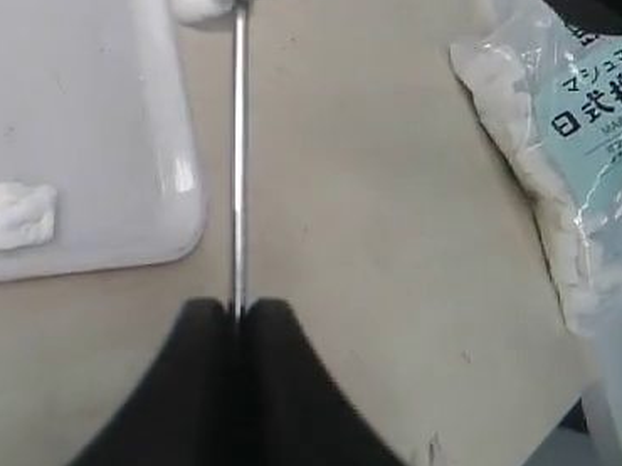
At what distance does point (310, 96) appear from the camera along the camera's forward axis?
0.499 metres

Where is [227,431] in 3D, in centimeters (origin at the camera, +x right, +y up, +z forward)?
(-1.0, -2.4, 10.3)

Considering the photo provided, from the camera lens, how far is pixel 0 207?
0.291 m

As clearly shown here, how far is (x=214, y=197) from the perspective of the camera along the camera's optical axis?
1.312 feet

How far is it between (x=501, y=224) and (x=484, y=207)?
0.028 meters

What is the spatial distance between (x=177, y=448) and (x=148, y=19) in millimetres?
329

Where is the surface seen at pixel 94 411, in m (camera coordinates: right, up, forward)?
(-0.081, -0.066, 0.315)

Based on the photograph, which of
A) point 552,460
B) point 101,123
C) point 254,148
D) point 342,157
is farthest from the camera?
point 552,460

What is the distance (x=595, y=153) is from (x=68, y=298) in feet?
1.717

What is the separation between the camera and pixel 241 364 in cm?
10.3

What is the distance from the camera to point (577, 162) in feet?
2.327

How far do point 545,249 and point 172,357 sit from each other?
699 millimetres

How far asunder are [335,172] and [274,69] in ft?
0.243

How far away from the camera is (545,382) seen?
0.695 meters

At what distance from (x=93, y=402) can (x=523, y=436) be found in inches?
15.93

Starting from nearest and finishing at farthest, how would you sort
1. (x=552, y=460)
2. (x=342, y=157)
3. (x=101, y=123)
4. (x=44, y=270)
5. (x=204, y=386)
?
(x=204, y=386) < (x=44, y=270) < (x=101, y=123) < (x=342, y=157) < (x=552, y=460)

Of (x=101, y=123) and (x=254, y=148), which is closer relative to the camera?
(x=101, y=123)

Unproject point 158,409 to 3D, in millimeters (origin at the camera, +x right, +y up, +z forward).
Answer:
(-16, -18, 86)

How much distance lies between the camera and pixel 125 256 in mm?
334

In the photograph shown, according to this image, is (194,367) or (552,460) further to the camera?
(552,460)

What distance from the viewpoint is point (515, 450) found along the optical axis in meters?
0.620

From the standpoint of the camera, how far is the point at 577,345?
2.556 feet
